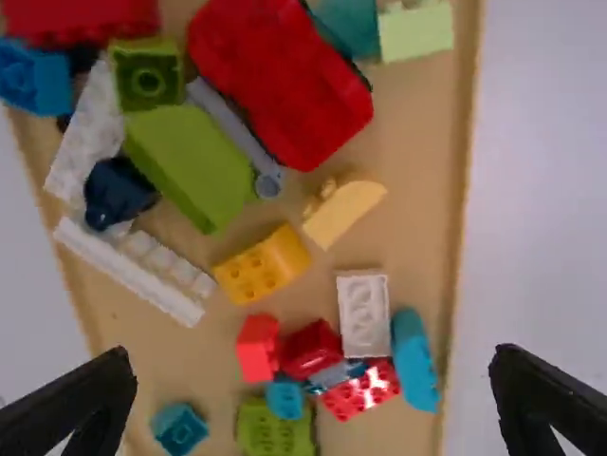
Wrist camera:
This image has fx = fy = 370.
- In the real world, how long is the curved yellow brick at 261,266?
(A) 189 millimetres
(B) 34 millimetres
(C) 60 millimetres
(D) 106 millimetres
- C
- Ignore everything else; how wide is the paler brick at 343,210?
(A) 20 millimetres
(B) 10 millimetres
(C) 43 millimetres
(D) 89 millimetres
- A
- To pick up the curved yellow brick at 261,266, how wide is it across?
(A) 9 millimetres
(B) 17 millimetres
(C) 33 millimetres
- C
